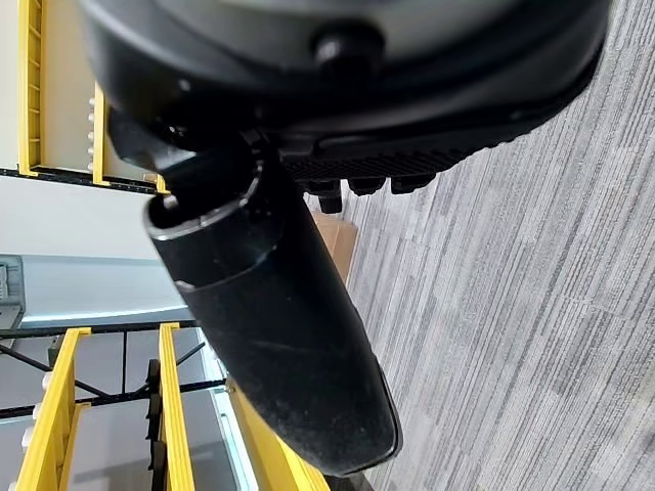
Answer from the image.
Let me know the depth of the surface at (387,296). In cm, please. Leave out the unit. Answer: 105.7
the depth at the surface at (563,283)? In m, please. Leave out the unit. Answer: 0.611
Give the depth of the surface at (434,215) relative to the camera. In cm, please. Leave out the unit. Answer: 88.3
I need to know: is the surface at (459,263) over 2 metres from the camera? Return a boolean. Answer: false
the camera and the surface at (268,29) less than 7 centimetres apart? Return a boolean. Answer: true
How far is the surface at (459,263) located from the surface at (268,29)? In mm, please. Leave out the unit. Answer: 849
